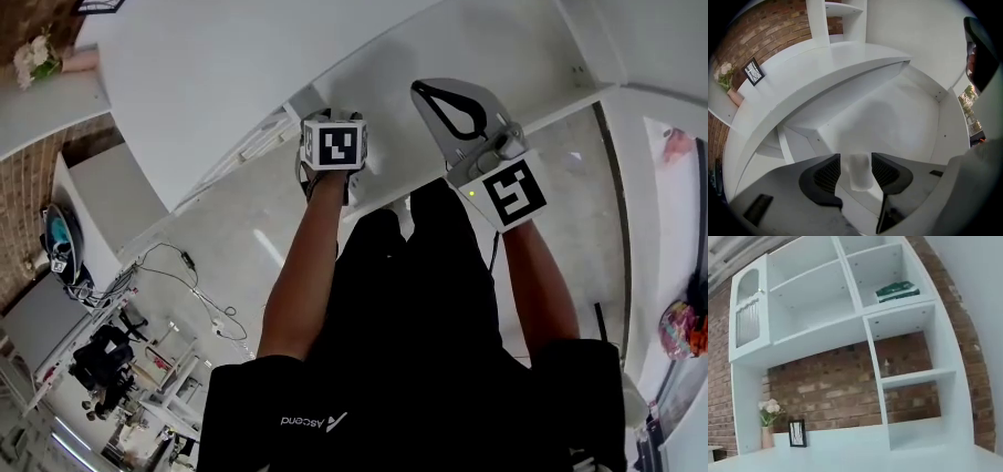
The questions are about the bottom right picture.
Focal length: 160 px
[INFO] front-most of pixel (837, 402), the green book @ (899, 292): The green book @ (899, 292)
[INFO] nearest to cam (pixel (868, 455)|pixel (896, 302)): Pixel (868, 455)
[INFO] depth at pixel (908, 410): 0.820 meters
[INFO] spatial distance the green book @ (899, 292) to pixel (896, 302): 0.062 meters
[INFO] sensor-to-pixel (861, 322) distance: 0.699 meters
